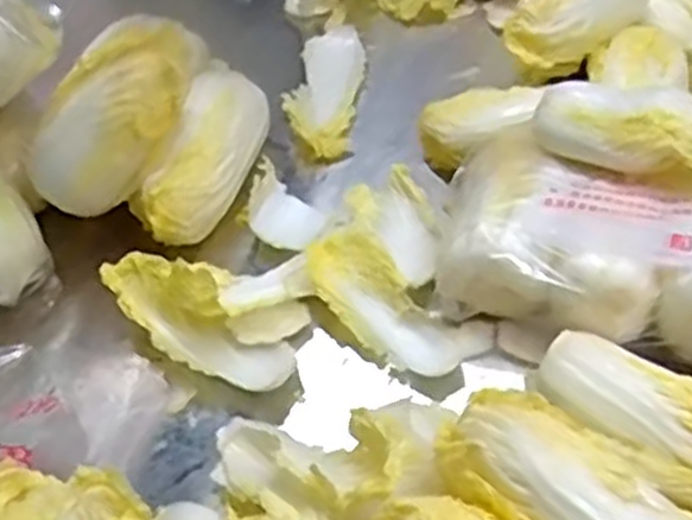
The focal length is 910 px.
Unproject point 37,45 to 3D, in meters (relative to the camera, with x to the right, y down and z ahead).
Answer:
(-0.182, -0.126, 0.549)

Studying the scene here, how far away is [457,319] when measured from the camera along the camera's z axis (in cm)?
52.9

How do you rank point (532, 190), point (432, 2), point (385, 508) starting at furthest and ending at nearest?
point (432, 2) → point (532, 190) → point (385, 508)

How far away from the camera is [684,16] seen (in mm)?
643

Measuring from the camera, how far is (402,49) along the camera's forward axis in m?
0.76

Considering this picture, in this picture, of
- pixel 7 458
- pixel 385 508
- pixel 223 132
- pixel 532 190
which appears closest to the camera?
pixel 385 508

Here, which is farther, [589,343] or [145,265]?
[145,265]

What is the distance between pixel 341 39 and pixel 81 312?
294mm

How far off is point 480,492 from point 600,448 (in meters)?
0.06

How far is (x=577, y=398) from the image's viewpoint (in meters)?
0.48

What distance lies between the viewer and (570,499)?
1.283 feet

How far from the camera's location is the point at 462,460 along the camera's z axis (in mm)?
422

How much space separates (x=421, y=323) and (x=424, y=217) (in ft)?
0.26

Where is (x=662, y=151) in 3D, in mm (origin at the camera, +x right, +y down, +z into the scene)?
(174, -60, 498)

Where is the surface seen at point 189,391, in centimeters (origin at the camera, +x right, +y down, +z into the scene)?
(-9.0, 7.6, 52.4)

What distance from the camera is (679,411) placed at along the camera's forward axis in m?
0.44

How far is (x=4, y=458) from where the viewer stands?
1.547 ft

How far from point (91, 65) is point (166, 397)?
205mm

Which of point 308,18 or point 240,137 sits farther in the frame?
point 308,18

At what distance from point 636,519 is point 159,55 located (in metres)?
0.38

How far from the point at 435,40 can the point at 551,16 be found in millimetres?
169

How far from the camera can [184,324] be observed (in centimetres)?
55.8

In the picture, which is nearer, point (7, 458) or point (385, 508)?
point (385, 508)
